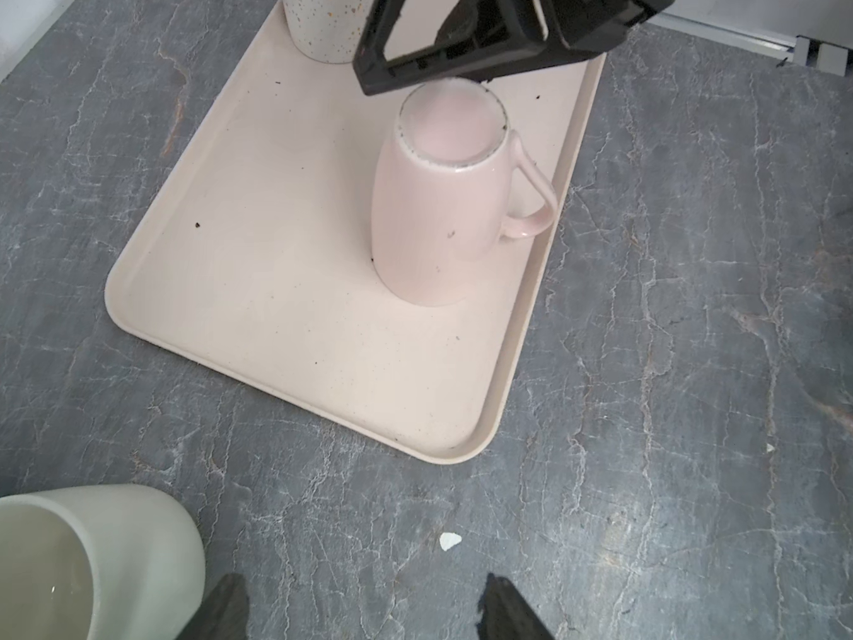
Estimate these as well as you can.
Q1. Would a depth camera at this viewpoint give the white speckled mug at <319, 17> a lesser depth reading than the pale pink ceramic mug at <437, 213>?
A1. no

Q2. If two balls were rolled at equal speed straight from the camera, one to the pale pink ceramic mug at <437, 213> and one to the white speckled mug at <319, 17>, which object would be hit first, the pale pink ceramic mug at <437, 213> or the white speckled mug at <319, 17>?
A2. the pale pink ceramic mug

